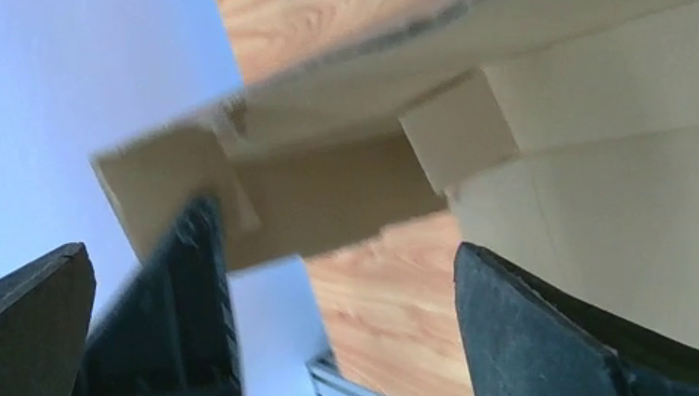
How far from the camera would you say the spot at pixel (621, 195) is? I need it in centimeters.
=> 36.4 cm.
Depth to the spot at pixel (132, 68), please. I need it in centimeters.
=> 61.6 cm.
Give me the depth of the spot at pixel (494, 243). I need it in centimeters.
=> 45.1 cm.
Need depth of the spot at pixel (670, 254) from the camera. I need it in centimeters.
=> 35.6 cm.
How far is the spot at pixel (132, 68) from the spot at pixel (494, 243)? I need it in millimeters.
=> 392 mm.
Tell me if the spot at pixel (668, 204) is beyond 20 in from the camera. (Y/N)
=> N.
